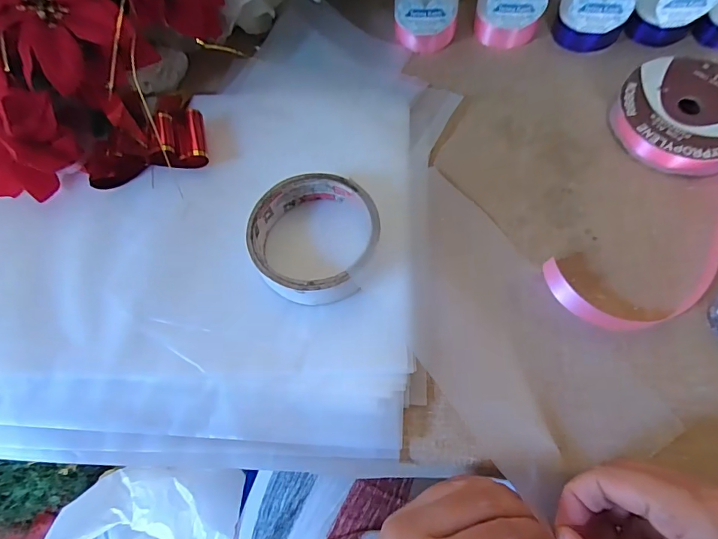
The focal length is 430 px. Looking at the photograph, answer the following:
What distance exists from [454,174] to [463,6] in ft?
0.576

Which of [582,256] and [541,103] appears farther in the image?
[541,103]

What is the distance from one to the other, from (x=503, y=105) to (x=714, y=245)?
0.176 metres

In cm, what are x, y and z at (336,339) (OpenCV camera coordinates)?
(-1.4, 4.4, 26.2)

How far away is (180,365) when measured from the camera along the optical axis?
0.266 metres

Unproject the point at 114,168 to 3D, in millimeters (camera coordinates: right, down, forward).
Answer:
(-186, -76, 329)

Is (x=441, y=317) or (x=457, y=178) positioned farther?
(x=457, y=178)

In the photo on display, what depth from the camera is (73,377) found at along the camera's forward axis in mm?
269

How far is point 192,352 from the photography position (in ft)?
0.881

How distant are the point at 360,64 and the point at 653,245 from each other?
26.6 centimetres

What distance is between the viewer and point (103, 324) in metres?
0.279

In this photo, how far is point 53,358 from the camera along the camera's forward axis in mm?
273

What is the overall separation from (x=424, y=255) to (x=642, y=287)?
0.467ft

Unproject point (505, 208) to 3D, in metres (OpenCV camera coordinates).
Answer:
(0.104, -0.043, 0.308)

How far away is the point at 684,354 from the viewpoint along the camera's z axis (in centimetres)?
26.0

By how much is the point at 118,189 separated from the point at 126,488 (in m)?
0.468

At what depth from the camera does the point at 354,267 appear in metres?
0.262

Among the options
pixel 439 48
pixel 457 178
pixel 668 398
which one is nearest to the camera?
pixel 668 398

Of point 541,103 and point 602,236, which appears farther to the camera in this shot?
point 541,103

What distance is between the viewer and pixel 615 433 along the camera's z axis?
241 millimetres

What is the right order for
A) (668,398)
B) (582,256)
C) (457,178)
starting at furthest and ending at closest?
(457,178), (582,256), (668,398)

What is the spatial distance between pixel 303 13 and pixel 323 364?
1.005 ft

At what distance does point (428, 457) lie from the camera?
24.3 cm
